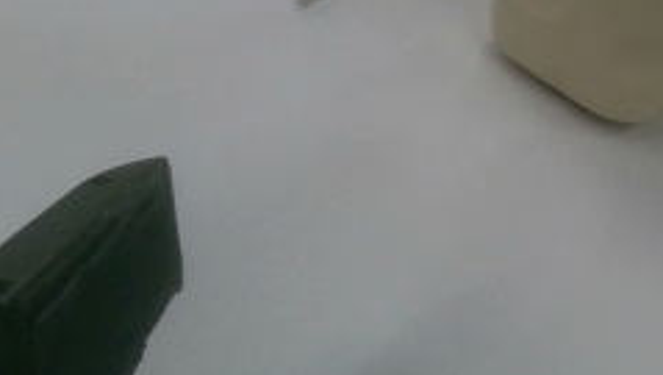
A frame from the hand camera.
> From the camera, how far is the surface at (181, 334)?
161 mm
> I want to know how far the surface at (439, 40) is from the camera.
249 mm
> Of the surface at (145, 65) and the surface at (367, 326), which lies nearer to the camera?
the surface at (367, 326)
> How far is the surface at (181, 334) from the surface at (367, 326)?
48 mm
> Distance from camera: which is greater, the surface at (531, 251) or the surface at (575, 123)?
the surface at (575, 123)
> If you measured straight from the surface at (575, 123) to the surface at (531, 251) with a ruler, what would you get?
65 mm
> Distance from the surface at (145, 65) to the surface at (300, 351)?
132 mm
